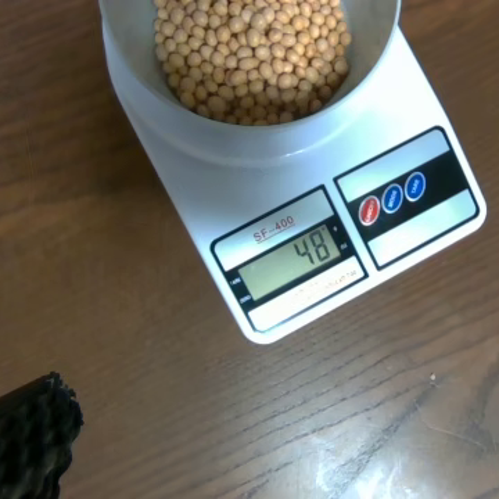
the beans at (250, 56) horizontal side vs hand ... Left.
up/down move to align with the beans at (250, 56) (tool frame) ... Up: 6.2 centimetres.
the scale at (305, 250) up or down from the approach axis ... Down.
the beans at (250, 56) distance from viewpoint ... 20.3 centimetres.
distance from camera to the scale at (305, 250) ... 23.8 centimetres.
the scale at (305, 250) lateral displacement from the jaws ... Right: 0.6 centimetres.
